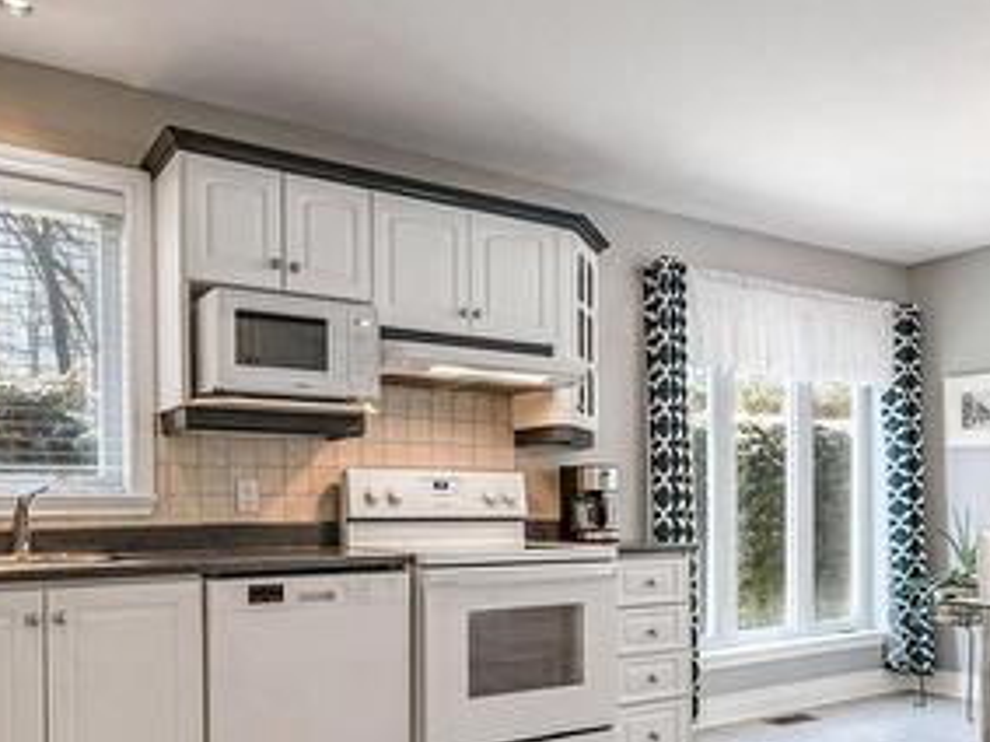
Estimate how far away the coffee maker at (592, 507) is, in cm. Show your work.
Opposite edges: (589, 462), (589, 541)
Real size ≈ 33.0 cm
Size in pixels = 541 - 462 = 79 px
Focal length ≈ 940 px
Distance from the camera = focal length · real size / size in pixels = 940 · 33.0 / 79 = 392.7 cm
